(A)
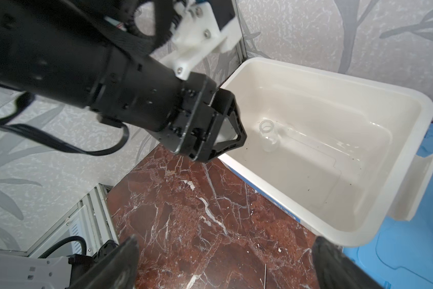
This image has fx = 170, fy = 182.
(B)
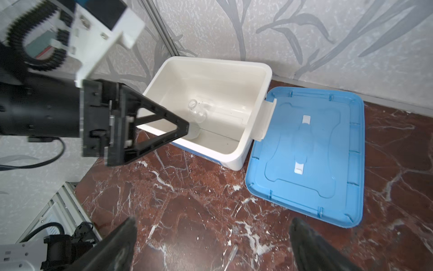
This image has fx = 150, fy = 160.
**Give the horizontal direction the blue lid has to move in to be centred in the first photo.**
left

